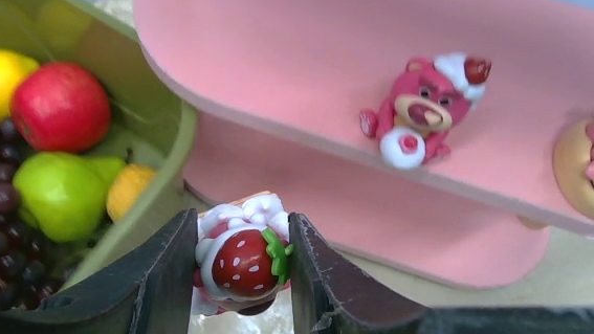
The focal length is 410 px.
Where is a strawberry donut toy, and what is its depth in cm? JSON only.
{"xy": [243, 249], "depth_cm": 12.5}
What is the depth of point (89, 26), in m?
0.30
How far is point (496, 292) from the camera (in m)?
0.39
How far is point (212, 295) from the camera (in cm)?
13.0
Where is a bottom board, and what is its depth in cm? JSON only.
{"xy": [407, 225], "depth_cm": 38.4}
